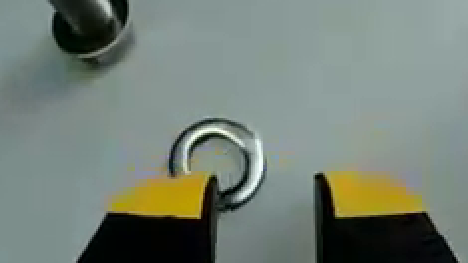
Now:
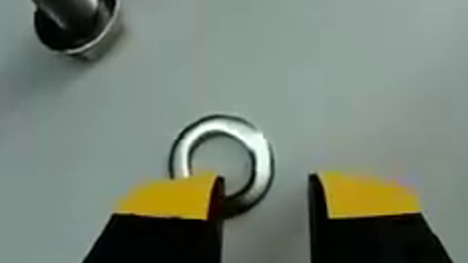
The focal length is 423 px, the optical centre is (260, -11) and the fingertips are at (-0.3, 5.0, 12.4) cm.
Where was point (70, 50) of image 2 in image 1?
[83, 54]
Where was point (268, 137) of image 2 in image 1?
[261, 141]
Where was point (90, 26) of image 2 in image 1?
[104, 33]
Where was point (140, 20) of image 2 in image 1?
[148, 32]
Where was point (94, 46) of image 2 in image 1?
[106, 52]
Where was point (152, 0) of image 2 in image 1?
[159, 14]
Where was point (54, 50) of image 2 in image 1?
[68, 53]
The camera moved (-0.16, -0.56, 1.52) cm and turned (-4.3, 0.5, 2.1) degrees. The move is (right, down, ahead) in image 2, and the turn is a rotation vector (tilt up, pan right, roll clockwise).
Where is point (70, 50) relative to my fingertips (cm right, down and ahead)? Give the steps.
Match in image 1: (83, 54)
Lens distortion: significant, but it mostly cancels in the depth
With the camera's turn undone = (83, 54) rotated by (4.3, -0.5, -2.1) degrees = (82, 28)
Shift in y = 28 - 50 = -22 px
Pixels from centre = 28 - (-11) = 39 px
Depth = (focal length * move down - pixels from centre * move ahead) / shift = (423 * (-0.56) - 39 * 1.52) / (-22) = (-236.88 - 59.28) / (-22) = -296.16 / (-22) = 13.5 cm
Right of the camera: about -6.6 cm
Down from the camera: about 2.1 cm
From the fingertips = (right, down, depth) - fingertips = (-6.6, 2.1, 13.5) - (-0.3, 5.0, 12.4) = (-6.3, -2.9, 1.1) cm
Would the fingertips close on that exact spot? no
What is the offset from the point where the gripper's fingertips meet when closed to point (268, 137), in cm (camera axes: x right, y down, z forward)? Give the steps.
Match in image 1: (261, 141)
Lens distortion: small
With the camera's turn undone = (261, 141) rotated by (4.3, -0.5, -2.1) degrees = (262, 106)
Shift in y = 106 - 137 = -31 px
Pixels from centre = 106 - (-11) = 117 px
Depth = (focal length * move down - pixels from centre * move ahead) / shift = (423 * (-0.56) - 117 * 1.52) / (-31) = (-236.88 - 177.84) / (-31) = -414.72 / (-31) = 13.4 cm
Right of the camera: about 0.3 cm
Down from the camera: about 4.9 cm
From the fingertips = (right, down, depth) - fingertips = (0.3, 4.9, 13.4) - (-0.3, 5.0, 12.4) = (0.6, -0.1, 1.0) cm
Would the fingertips close on that exact spot? maybe
